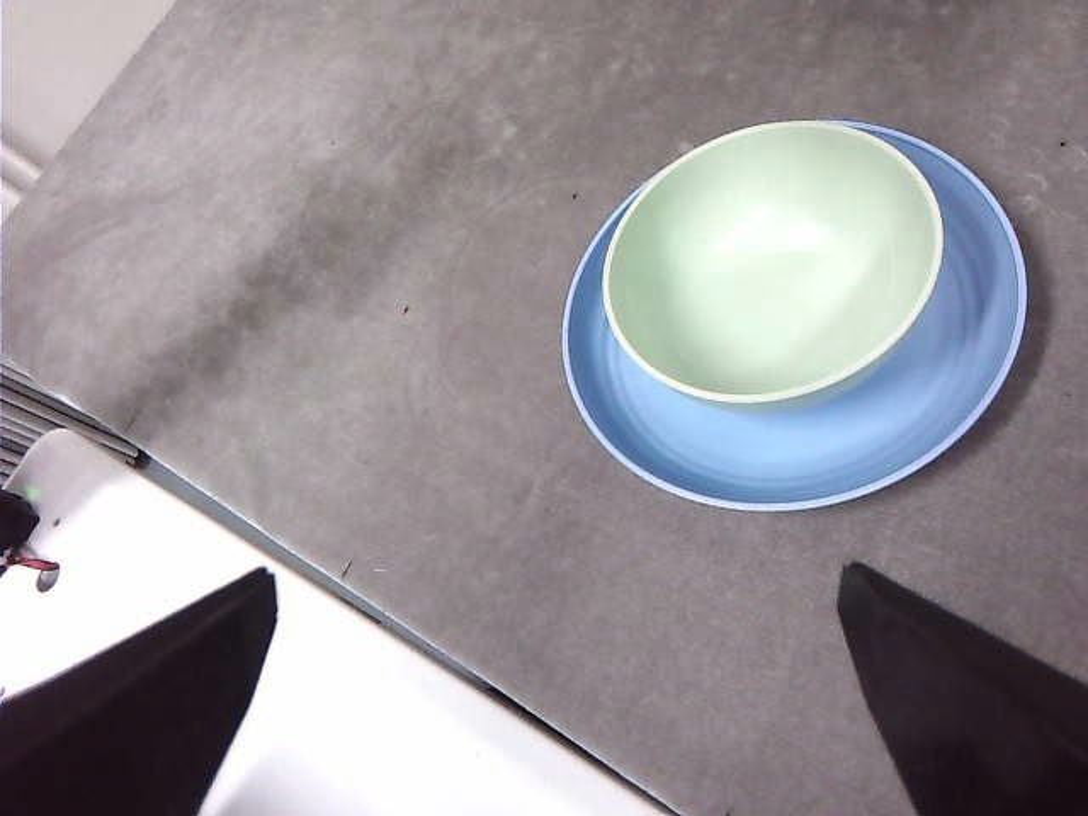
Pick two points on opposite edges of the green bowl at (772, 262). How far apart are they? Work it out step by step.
Physical size ≈ 13.9 cm
Edge pixels: (607, 315), (939, 210)
Size in pixels = sqrt((939 - 607)^2 + (315 - 210)^2) = 348 px
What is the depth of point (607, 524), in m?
0.362
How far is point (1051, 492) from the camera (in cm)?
29.7
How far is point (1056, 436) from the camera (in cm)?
30.4
